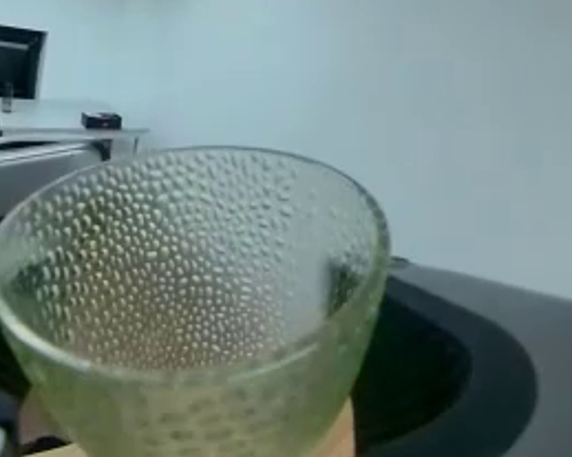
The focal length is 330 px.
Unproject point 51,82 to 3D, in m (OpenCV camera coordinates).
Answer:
(-1.738, -0.979, 1.935)

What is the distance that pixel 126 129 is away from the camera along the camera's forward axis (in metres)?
1.721

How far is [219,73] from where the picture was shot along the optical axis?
1642 millimetres

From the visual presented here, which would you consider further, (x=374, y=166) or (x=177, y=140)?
(x=177, y=140)

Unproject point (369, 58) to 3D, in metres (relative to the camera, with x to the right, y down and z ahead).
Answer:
(0.334, -0.584, 1.136)

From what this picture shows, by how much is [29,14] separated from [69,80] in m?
0.606

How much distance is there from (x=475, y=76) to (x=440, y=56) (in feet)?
0.425

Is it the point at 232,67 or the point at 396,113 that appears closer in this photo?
the point at 396,113

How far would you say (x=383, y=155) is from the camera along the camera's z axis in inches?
47.99

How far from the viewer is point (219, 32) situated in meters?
1.571

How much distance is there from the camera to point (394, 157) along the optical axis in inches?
46.94

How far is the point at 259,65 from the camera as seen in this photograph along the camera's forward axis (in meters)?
1.463

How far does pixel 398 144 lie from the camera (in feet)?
3.838

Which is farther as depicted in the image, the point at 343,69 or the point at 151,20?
the point at 151,20

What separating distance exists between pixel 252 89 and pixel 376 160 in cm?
69.8

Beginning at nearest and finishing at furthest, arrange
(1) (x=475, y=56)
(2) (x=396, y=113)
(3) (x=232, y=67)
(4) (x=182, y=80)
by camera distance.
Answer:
(1) (x=475, y=56), (2) (x=396, y=113), (3) (x=232, y=67), (4) (x=182, y=80)

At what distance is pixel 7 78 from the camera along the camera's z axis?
186.8 centimetres

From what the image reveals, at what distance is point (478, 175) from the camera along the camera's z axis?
3.389 feet

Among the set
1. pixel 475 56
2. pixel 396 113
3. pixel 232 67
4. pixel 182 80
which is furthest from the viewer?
pixel 182 80

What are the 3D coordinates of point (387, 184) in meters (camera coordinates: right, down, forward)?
(0.362, -0.142, 1.237)

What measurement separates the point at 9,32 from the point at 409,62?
8.786ft

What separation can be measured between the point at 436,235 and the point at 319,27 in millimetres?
891

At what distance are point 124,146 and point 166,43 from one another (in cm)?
84.9
